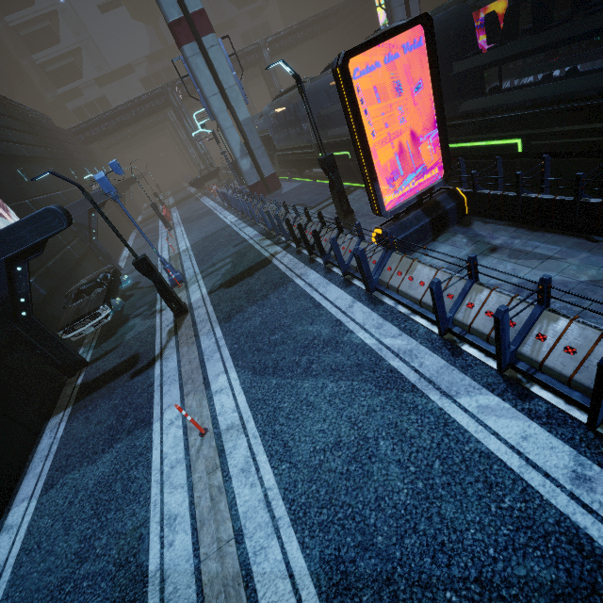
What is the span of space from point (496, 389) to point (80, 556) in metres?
7.43

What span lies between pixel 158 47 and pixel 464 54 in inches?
3291

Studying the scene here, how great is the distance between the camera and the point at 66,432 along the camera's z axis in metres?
8.26

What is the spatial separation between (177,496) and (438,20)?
13666 millimetres

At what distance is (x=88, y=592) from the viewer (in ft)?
15.3

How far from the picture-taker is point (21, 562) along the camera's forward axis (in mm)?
5547

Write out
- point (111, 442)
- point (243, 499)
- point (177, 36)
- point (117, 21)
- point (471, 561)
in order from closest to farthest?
point (471, 561) → point (243, 499) → point (111, 442) → point (177, 36) → point (117, 21)

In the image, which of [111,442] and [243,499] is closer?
[243,499]

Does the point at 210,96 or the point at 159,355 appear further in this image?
the point at 210,96

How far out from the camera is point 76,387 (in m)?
10.1

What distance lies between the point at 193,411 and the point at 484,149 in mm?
10394

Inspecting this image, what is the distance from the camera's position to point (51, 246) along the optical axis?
15.4m

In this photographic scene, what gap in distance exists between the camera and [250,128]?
63.8 ft

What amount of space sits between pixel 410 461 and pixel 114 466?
6.16 meters

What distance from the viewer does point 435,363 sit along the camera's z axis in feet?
17.7

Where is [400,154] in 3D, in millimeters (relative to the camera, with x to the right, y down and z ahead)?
(3812, -5655, 11562)

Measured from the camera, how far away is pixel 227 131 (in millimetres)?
19000

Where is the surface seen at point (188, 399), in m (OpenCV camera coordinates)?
(-2.72, 2.36, 7.29)

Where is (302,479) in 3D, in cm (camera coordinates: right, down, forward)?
(2, 277, 470)

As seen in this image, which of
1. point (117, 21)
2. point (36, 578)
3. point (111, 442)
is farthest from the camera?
point (117, 21)

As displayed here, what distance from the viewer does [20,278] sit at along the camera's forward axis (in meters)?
9.35

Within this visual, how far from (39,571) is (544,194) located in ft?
43.0
